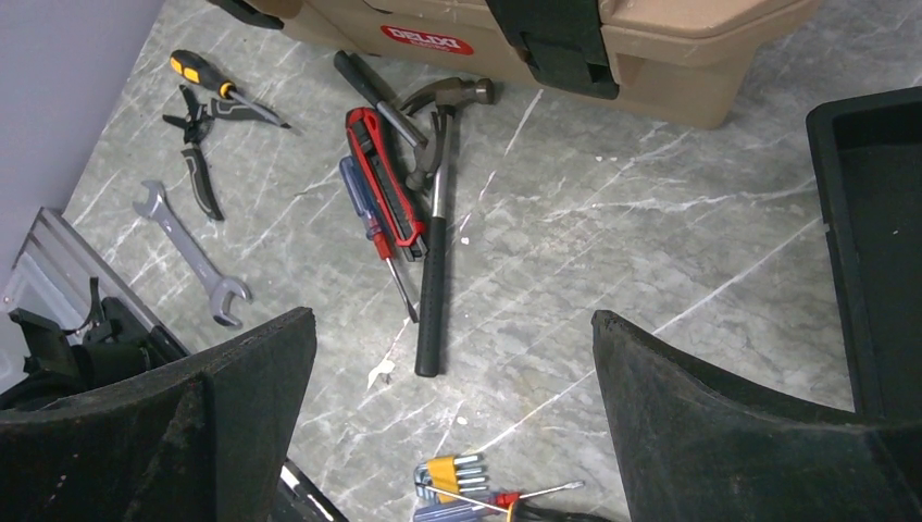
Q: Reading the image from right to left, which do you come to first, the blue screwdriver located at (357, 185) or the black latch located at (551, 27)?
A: The black latch.
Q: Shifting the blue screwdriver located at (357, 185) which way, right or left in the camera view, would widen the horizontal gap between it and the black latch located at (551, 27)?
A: Left.
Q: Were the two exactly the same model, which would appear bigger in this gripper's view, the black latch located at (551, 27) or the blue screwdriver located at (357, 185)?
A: The black latch.
